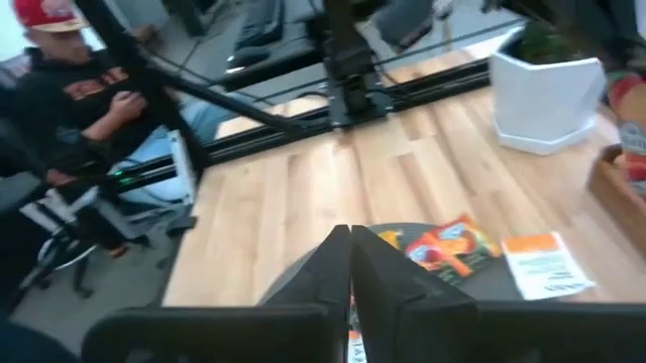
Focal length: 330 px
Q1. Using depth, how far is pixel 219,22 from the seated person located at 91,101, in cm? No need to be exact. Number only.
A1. 428

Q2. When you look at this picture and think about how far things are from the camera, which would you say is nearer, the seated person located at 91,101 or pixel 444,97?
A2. pixel 444,97

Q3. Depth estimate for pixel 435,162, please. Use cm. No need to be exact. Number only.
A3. 52

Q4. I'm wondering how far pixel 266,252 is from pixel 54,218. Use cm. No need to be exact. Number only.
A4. 189

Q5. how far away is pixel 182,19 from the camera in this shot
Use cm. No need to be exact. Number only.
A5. 485

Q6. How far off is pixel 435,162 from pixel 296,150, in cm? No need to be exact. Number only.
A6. 27

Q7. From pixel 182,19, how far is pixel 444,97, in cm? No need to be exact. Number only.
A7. 531

